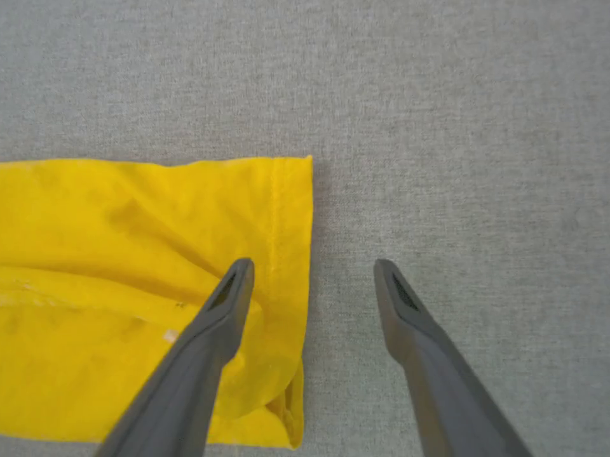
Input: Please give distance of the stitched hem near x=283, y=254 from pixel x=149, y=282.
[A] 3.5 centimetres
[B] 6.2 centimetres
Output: [B]
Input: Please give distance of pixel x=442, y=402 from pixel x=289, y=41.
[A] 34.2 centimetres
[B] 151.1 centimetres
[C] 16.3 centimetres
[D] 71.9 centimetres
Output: [C]
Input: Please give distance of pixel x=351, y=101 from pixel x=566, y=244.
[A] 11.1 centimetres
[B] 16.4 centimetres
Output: [A]
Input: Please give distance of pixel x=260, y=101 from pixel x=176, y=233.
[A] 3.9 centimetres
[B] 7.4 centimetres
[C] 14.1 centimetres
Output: [B]
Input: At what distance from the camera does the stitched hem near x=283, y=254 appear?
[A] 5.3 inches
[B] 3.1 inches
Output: [A]
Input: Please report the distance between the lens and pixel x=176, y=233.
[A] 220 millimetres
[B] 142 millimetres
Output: [B]
